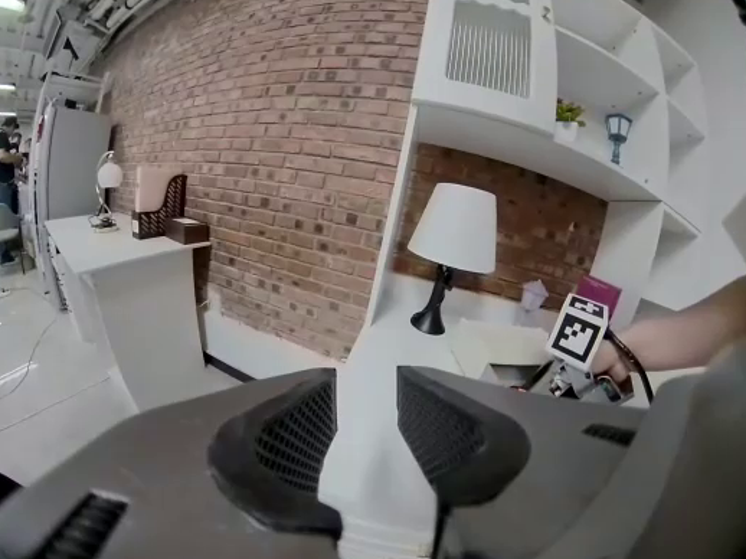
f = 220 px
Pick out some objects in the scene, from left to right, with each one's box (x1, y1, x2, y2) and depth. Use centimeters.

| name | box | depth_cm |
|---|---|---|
| dark brown box | [166, 218, 209, 245] | 80.9 |
| white table lamp | [408, 183, 497, 336] | 42.1 |

